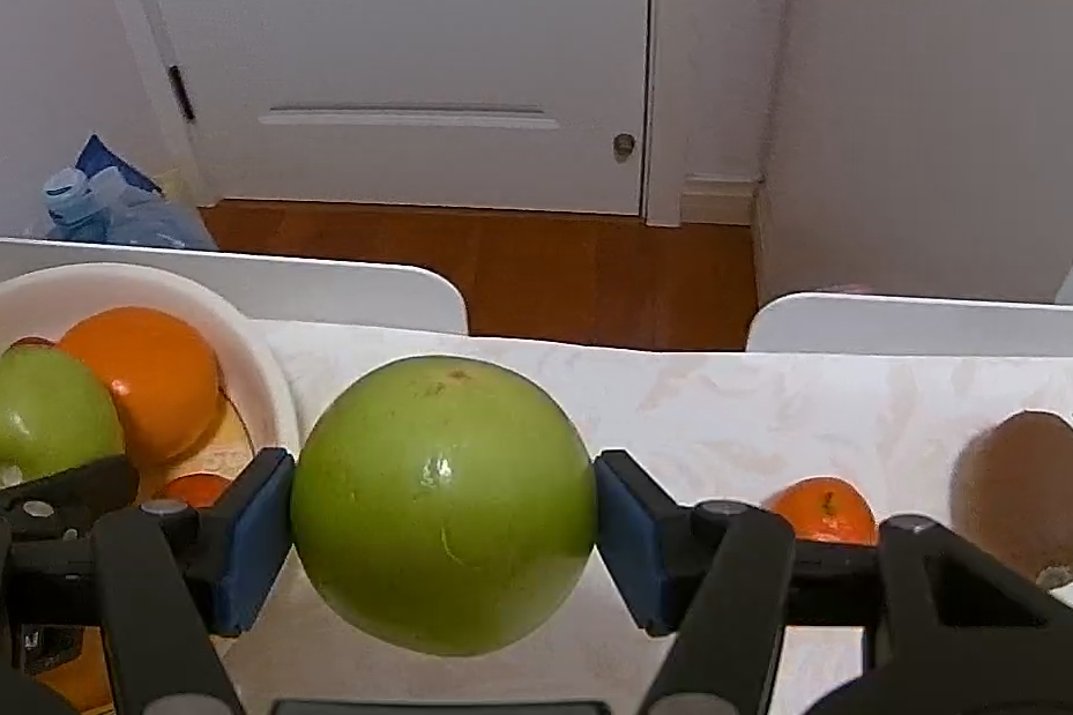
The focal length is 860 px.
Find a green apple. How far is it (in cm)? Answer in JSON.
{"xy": [441, 493], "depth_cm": 11.4}
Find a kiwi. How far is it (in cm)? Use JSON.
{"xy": [1026, 483], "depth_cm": 21.7}
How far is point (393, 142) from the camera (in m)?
1.389
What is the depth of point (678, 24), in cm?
113.1
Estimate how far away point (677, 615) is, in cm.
9.4
